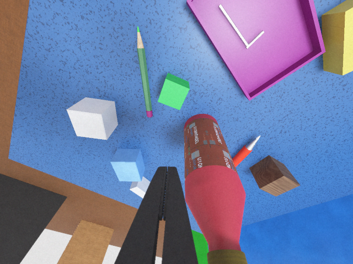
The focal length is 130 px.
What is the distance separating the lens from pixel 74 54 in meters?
0.187

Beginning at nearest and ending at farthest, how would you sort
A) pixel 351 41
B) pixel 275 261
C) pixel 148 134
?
1. pixel 351 41
2. pixel 148 134
3. pixel 275 261

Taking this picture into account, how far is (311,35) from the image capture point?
160 millimetres

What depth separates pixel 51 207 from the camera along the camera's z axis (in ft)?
6.126

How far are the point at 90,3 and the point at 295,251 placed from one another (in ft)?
2.321

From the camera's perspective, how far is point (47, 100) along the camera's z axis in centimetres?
23.2

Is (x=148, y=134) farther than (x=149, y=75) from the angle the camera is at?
Yes

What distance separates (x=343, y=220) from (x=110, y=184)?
2.089 feet

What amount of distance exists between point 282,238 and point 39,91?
72.4 centimetres

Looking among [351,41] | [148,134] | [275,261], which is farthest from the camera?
[275,261]

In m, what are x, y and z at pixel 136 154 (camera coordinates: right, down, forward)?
(-0.083, 0.047, 0.278)

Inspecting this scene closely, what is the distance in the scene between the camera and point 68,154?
0.311 m

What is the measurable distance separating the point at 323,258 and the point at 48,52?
2.394ft

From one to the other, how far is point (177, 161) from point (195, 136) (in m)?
0.137

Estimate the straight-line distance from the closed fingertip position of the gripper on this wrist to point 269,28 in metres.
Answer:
0.203

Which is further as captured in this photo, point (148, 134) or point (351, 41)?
point (148, 134)

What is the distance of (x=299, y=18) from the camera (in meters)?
0.154

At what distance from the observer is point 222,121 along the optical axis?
0.243 metres

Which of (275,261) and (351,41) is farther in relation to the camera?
(275,261)

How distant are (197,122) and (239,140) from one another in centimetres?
11.1

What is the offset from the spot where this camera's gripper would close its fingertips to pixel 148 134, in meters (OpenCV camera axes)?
(-0.050, -0.026, 0.156)

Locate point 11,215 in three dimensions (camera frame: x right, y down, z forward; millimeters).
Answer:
(-1987, 1012, 1595)

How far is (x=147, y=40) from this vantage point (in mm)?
174

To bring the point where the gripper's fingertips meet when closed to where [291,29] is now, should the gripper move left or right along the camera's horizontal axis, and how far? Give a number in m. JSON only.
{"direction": "right", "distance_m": 0.147}

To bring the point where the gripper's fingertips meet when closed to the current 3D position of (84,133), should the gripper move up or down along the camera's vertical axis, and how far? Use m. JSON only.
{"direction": "up", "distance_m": 0.028}

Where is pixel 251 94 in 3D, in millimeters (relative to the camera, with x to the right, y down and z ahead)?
(114, -57, 203)

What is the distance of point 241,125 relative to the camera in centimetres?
24.6
